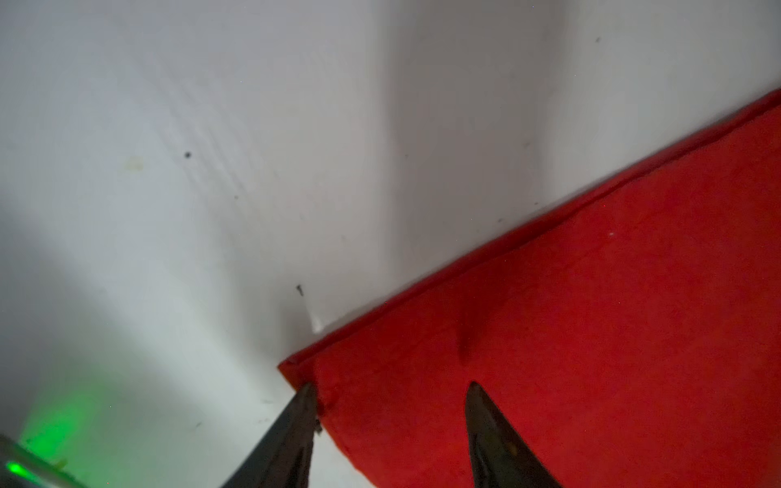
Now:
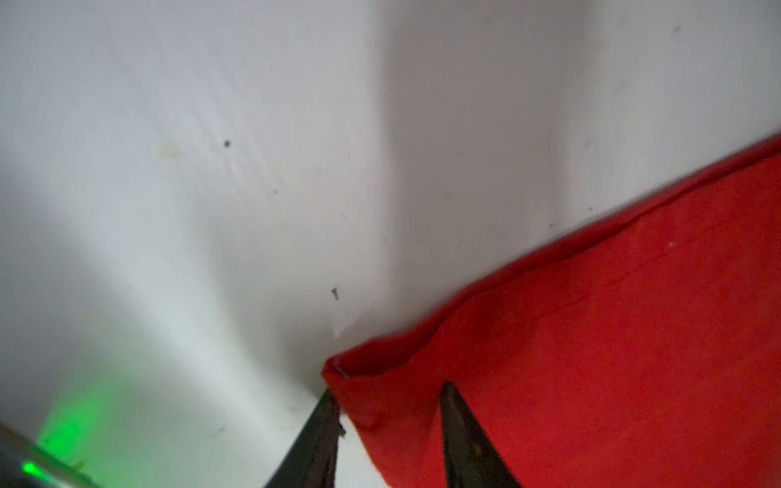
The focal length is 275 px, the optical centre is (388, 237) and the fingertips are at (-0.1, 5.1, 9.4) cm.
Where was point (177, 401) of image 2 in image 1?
[155, 399]
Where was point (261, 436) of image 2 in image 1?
[237, 429]
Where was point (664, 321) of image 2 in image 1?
[616, 306]
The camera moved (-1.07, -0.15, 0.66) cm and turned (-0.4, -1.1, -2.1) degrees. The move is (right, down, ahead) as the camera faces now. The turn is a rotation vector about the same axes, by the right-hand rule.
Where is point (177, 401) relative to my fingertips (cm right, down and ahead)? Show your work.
In image 1: (155, 399)
Lens distortion: small
With the camera's turn undone = (155, 399) rotated by (0.4, 1.1, 2.1) degrees = (159, 386)
Parallax in x = 159 − 177 = -18 px
Pixels from centre = 159 − 388 = -229 px
Depth = (focal length × move right − pixels from centre × move ahead) / parallax = (275 × (-1.07) − (-229) × 0.66) / (-18) = (-294.25 − (-151.14)) / (-18) = -143.11 / (-18) = 8.0 cm
Right of the camera ≈ -6.1 cm
Down from the camera ≈ 4.4 cm
From the fingertips = (right, down, depth) − fingertips = (-6.1, 4.4, 8.0) − (-0.1, 5.1, 9.4) = (-6.0, -0.7, -1.4) cm
If I closed now, would that point be between the fingertips? no
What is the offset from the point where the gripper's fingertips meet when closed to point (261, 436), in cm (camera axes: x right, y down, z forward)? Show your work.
In image 1: (237, 429)
Lens distortion: small
With the camera's turn undone = (237, 429) rotated by (0.4, 1.1, 2.1) degrees = (238, 419)
Parallax in x = 238 − 261 = -23 px
Pixels from centre = 238 − 388 = -150 px
Depth = (focal length × move right − pixels from centre × move ahead) / parallax = (275 × (-1.07) − (-150) × 0.66) / (-23) = (-294.25 − (-99)) / (-23) = -195.25 / (-23) = 8.5 cm
Right of the camera ≈ -3.9 cm
Down from the camera ≈ 5.8 cm
From the fingertips = (right, down, depth) − fingertips = (-3.9, 5.8, 8.5) − (-0.1, 5.1, 9.4) = (-3.8, 0.7, -0.9) cm
If I closed now, would that point be between the fingertips? maybe
